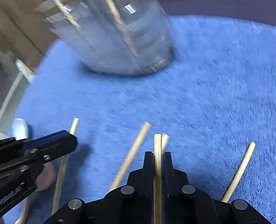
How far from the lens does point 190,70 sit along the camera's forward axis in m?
0.19

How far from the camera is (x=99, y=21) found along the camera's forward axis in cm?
14.3

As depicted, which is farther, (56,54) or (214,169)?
(56,54)

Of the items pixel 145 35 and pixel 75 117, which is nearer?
pixel 145 35

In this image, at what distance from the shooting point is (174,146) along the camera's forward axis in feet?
0.53

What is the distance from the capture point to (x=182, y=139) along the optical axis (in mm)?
162

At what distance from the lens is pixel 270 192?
0.350 feet

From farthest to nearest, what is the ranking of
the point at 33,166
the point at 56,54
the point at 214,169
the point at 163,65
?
the point at 56,54, the point at 163,65, the point at 214,169, the point at 33,166

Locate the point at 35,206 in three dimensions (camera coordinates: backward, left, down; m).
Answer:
(-0.188, 0.157, 0.137)

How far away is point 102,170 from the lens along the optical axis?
178 mm

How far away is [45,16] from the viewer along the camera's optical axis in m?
0.16

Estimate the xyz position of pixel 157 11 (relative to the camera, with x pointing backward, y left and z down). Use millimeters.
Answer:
(-153, -18, -105)

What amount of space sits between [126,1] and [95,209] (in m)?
0.16

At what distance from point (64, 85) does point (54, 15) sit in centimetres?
13.6

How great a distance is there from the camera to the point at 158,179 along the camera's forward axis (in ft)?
0.41

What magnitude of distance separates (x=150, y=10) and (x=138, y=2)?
0.02 meters

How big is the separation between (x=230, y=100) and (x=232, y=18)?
153 mm

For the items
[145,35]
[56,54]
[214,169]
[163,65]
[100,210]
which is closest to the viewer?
[100,210]

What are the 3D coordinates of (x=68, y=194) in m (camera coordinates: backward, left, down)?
(-0.180, 0.088, 0.101)

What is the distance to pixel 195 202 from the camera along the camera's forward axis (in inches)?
2.57

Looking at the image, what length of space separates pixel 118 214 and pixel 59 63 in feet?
1.07

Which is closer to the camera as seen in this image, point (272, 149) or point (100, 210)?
point (100, 210)

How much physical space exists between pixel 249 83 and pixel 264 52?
0.06 meters
